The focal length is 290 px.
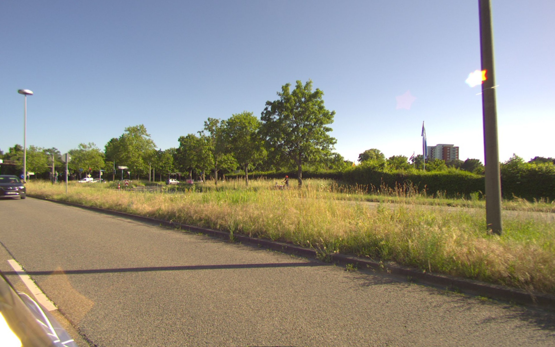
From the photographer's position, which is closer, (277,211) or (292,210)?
(292,210)

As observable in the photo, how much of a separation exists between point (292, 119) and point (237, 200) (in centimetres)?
2364

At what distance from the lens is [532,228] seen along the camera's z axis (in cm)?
566

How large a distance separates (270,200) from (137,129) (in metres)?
67.5

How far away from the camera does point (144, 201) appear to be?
40.2 ft

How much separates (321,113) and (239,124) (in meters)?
10.6

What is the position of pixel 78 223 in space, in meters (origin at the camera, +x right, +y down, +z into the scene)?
(-6.22, 1.58, 9.19)

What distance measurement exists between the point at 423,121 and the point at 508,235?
106 feet

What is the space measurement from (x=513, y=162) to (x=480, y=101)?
2153 centimetres

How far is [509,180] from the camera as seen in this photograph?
2123 cm

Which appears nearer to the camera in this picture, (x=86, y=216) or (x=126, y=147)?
(x=86, y=216)

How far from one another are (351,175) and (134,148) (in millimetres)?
49180

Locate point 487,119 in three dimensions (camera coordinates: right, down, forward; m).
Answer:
(4.14, -1.00, 5.58)

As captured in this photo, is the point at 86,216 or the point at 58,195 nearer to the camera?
the point at 86,216

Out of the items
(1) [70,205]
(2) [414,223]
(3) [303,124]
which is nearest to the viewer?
(2) [414,223]

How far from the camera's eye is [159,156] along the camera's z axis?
219ft

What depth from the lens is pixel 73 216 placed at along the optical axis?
35.3 feet

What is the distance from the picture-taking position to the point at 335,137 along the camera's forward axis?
35.8m

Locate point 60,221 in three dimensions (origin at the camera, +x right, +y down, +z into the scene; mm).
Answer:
(-7157, 1591, 9689)

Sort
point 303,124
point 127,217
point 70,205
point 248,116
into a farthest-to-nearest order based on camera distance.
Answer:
point 248,116
point 303,124
point 70,205
point 127,217

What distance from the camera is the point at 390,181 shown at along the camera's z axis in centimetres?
2690

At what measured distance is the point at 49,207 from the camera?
46.4ft

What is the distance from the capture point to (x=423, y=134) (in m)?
33.4
